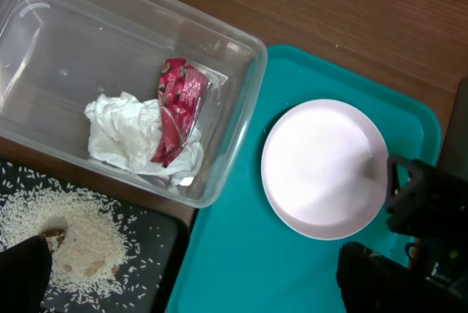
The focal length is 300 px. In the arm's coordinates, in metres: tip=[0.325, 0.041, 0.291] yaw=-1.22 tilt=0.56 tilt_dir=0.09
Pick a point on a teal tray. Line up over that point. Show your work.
Teal tray: pixel (257, 269)
Spot straight below the gripper: (160, 196)
Gap right in the image: about 0.133 m
Gap up in the image: about -0.102 m
Image right, in the arm's axes = (cos(yaw), sin(yaw)) = (cos(-1.22), sin(-1.22)) = (0.344, -0.939)
Image up, in the arm's axes = (-sin(yaw), cos(yaw)) = (0.939, 0.344)
Move = gap right * image right + gap up * image up = 0.133 * (0.344, -0.939) + (-0.102) * (0.939, 0.344) = (-0.050, -0.160) m
Target = tip + move = (0.325, 0.041) + (-0.050, -0.160) = (0.275, -0.119) m
Distance to move = sqrt((-0.050)^2 + (-0.160)^2) = 0.168 m
Lined up to begin with (within 0.02 m)? 0.168 >= 0.02, so no
